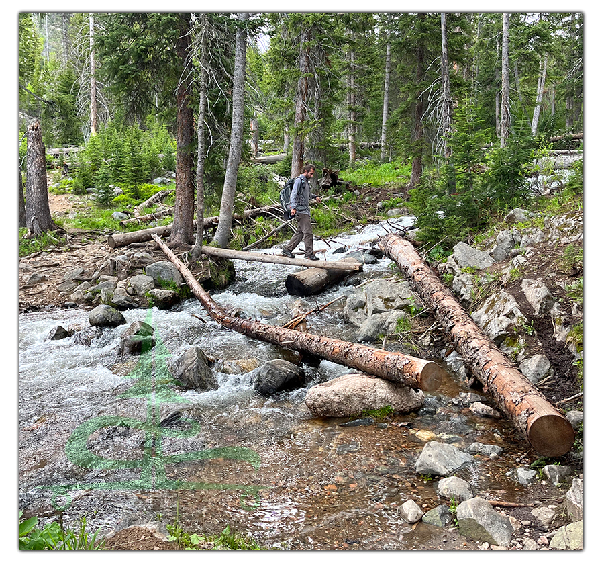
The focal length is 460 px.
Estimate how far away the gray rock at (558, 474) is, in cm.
404.7
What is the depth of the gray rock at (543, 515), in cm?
356.4
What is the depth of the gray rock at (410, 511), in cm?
372.5
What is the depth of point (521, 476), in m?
4.188
